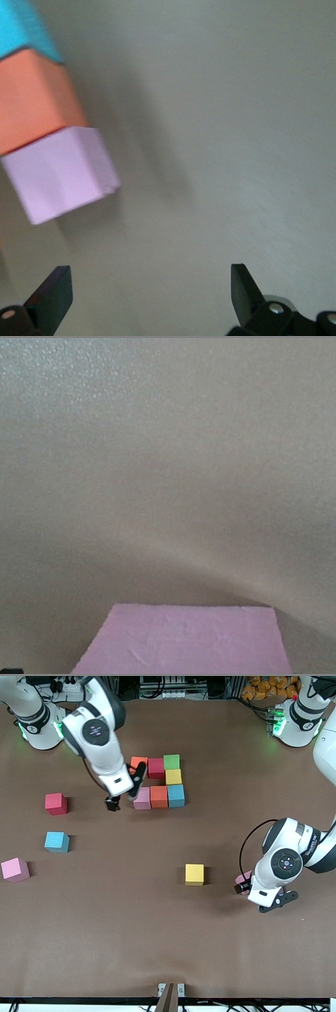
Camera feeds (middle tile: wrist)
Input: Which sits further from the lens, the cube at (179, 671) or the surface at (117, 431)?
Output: the surface at (117, 431)
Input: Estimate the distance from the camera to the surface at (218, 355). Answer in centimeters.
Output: about 15.9 centimeters
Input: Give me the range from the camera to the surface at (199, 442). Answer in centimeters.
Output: about 16.4 centimeters
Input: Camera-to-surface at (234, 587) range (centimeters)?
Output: about 17.1 centimeters
